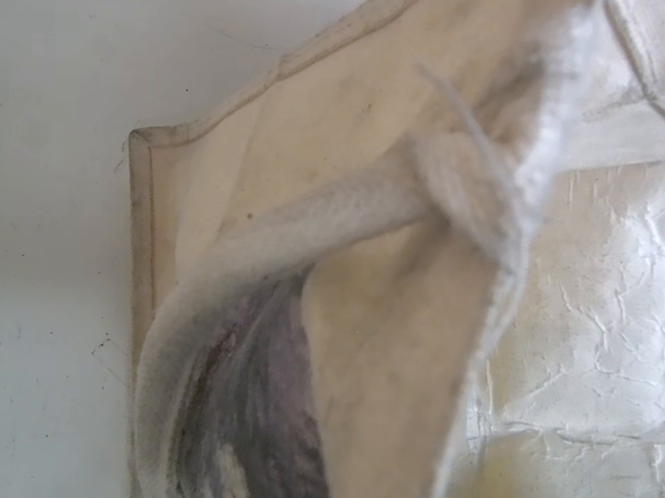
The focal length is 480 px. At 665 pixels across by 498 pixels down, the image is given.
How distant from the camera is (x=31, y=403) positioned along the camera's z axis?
0.927 ft

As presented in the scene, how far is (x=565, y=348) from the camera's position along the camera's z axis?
26.3 centimetres

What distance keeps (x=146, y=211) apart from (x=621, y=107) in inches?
11.49

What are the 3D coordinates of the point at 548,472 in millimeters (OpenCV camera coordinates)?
(126, 122, 266)

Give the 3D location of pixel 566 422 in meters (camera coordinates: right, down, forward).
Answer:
(0.138, 0.095, 0.267)

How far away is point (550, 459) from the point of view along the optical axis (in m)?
0.268

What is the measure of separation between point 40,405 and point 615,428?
1.068 ft

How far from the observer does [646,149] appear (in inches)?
7.29

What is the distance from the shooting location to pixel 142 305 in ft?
1.049

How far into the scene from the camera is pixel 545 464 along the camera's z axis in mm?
268

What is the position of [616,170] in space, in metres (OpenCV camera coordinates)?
(0.131, -0.033, 0.208)

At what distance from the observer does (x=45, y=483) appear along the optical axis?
27.4cm

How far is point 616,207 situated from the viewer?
0.221 meters

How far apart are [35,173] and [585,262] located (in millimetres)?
336

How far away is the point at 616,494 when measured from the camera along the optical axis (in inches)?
9.96
